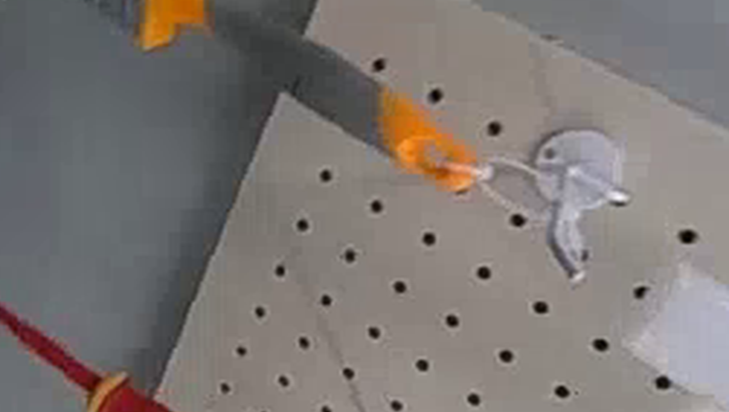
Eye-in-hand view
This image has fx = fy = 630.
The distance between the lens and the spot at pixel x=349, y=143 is 295 millimetres.
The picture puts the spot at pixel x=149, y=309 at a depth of 396 millimetres.
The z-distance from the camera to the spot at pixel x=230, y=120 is 341 millimetres.
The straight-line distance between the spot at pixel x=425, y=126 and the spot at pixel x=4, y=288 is 377 millimetres.
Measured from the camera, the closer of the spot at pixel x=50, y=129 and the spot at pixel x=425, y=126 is the spot at pixel x=425, y=126.
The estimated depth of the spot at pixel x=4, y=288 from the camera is 443 millimetres.
